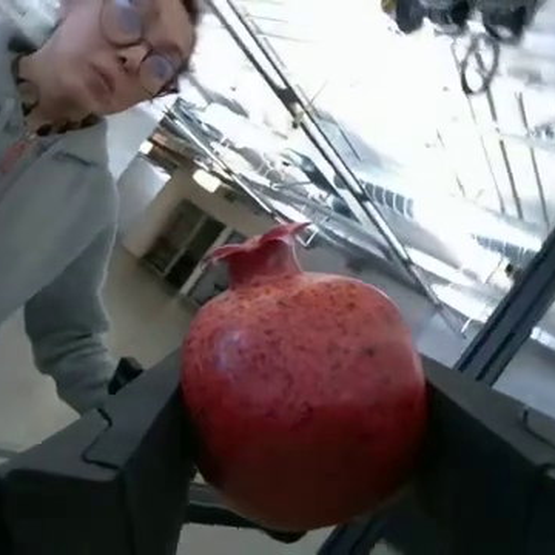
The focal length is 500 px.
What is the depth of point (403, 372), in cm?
8.0
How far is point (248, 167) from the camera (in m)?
4.854
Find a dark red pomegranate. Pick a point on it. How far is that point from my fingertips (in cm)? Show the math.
Where the fingertips would meet: at (289, 363), depth ≈ 10.9 cm
Dark red pomegranate: at (302, 378), depth ≈ 7.7 cm
Ahead = object depth − fingertip depth = 7.7 − 10.9 = -3.2 cm
Right of the fingertips ≈ -0.1 cm
Down from the fingertips ≈ -0.3 cm
Distance = √(ahead² + right² + down²) = √((-3.2)² + (-0.1)² + (-0.3)²) = 3.2 cm
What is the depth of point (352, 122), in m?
3.650
